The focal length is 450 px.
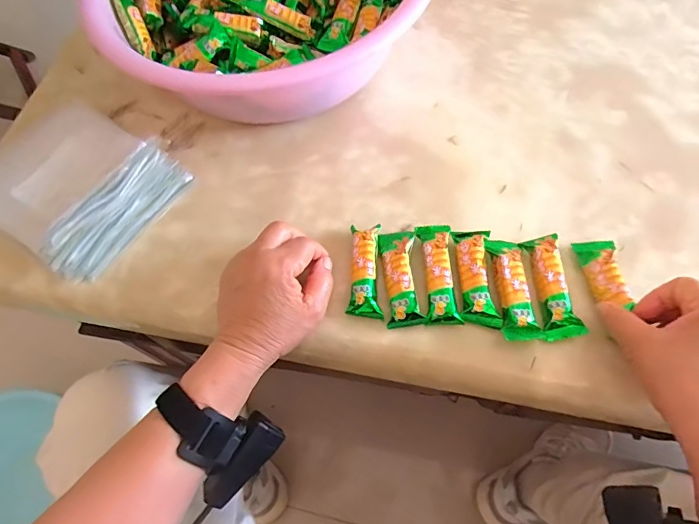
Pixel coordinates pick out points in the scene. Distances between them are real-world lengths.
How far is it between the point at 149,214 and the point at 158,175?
0.04 meters

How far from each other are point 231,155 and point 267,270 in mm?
179

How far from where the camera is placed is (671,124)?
45.0cm

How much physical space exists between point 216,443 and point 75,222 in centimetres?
22.4

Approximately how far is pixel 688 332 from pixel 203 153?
0.44 metres

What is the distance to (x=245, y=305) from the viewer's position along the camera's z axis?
34.6 cm

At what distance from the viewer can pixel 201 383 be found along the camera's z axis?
319 millimetres

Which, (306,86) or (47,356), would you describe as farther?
(47,356)

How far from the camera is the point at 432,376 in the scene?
380mm

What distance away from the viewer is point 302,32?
460mm

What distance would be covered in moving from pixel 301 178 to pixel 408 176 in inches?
4.18

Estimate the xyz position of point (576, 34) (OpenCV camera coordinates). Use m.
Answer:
(0.262, -0.263, 0.520)

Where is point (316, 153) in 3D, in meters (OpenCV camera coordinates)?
(-0.033, -0.111, 0.459)

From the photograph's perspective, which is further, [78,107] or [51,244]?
[78,107]

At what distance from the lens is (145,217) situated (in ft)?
1.40

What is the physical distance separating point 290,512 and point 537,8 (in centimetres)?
82.4

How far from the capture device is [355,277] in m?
0.38

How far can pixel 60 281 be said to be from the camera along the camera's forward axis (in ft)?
1.29

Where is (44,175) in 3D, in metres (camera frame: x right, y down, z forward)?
(-0.309, -0.087, 0.455)

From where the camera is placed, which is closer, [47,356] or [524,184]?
[524,184]

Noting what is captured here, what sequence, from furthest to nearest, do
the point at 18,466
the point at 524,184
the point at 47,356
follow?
the point at 47,356 > the point at 18,466 > the point at 524,184

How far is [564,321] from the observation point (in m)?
0.35

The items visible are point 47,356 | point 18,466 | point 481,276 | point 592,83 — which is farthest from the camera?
point 47,356
